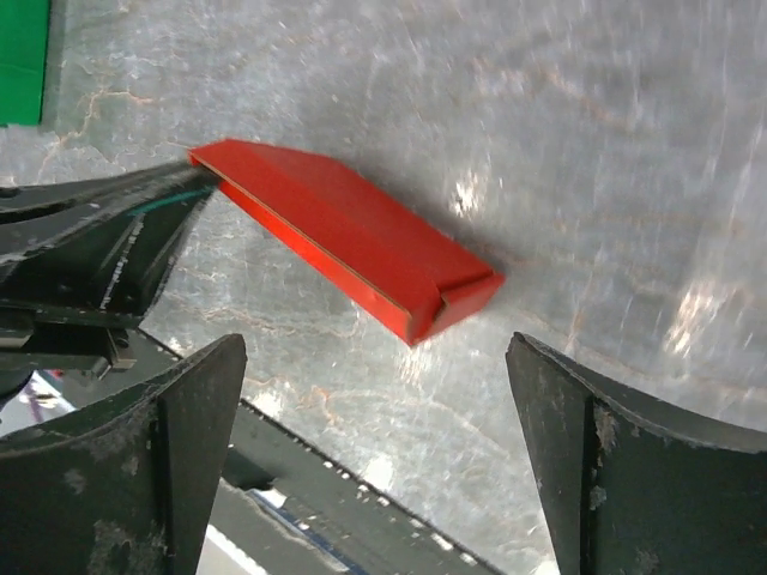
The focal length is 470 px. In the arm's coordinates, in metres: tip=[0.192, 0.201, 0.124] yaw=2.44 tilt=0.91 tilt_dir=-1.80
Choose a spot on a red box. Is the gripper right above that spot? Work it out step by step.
Red box: pixel (403, 270)
Going straight down, the gripper lands at: (414, 330)
Offset right in the picture: about -0.007 m
Offset up in the picture: about 0.022 m
Picture right, in the arm's axes = (cos(yaw), sin(yaw)) = (cos(2.44), sin(2.44)) = (-0.764, 0.645)
Picture up, in the arm's axes = (-sin(yaw), cos(yaw)) = (-0.645, -0.764)
Move = offset right * picture right + offset up * picture up = -0.007 * (-0.764, 0.645) + 0.022 * (-0.645, -0.764) = (-0.009, -0.021) m
Target = tip + move = (0.192, 0.201) + (-0.009, -0.021) = (0.183, 0.180) m
Distance to move = sqrt((-0.009)^2 + (-0.021)^2) = 0.023 m
Lined up (within 0.02 m)? 0.023 >= 0.02, so no
